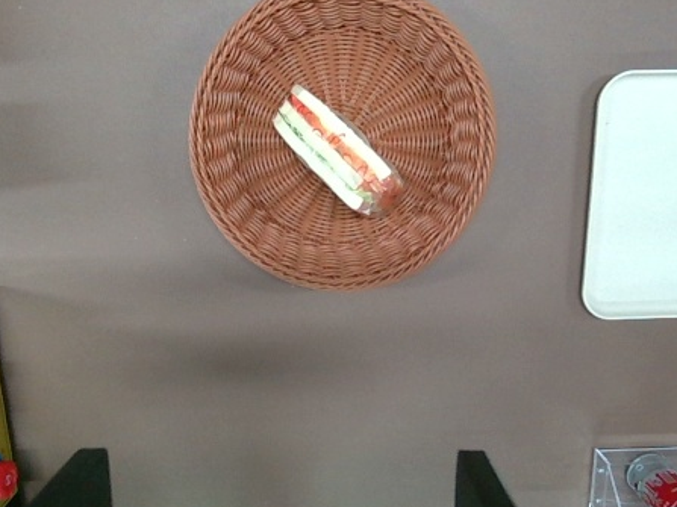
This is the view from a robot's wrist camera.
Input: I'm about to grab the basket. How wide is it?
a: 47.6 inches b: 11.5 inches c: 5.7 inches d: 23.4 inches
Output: b
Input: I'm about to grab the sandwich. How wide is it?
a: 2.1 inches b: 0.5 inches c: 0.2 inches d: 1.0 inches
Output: a
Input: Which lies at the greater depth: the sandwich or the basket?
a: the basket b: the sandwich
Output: a
